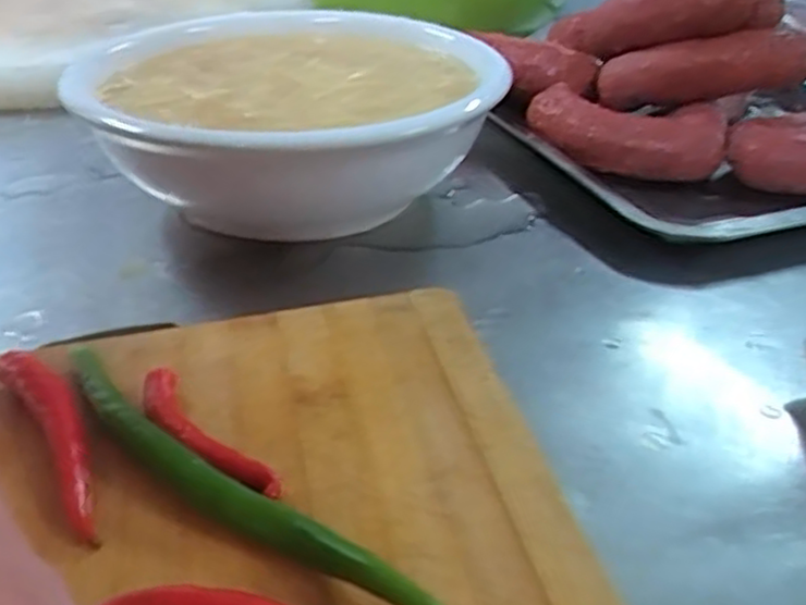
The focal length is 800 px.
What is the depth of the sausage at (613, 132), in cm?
51.2
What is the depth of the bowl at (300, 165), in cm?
46.8
